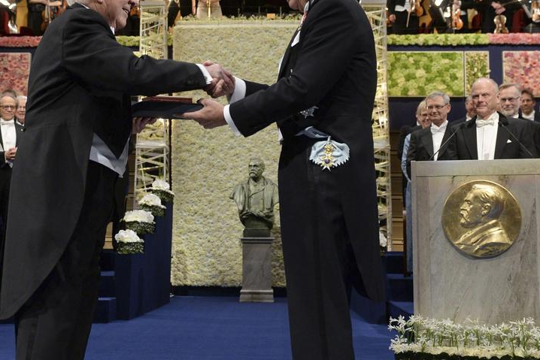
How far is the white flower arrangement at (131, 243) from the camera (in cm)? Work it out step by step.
Endpoints: (114, 241), (144, 241)
Physical size ≈ 28.5 cm
Size in the image = 144 − 114 = 30 px
Focal length ≈ 780 px
Distance = focal length × physical size ÷ size in the image = 780 × 28.5 ÷ 30 = 741.0 cm
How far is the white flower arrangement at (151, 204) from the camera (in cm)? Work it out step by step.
Endpoints: (139, 200), (163, 213)
Physical size ≈ 31.6 cm
Size in the image = √((163 − 139)² + (213 − 200)²) = 27 px
Distance = focal length × physical size ÷ size in the image = 780 × 31.6 ÷ 27 = 912.9 cm
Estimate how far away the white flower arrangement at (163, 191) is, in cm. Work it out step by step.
Endpoints: (152, 182), (173, 198)
Physical size ≈ 33.3 cm
Size in the image = √((173 − 152)² + (198 − 182)²) = 26 px
Distance = focal length × physical size ÷ size in the image = 780 × 33.3 ÷ 26 = 999.0 cm
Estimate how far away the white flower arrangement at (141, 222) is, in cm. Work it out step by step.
Endpoints: (123, 221), (155, 221)
Physical size ≈ 33.0 cm
Size in the image = 155 − 123 = 32 px
Distance = focal length × physical size ÷ size in the image = 780 × 33.0 ÷ 32 = 804.4 cm
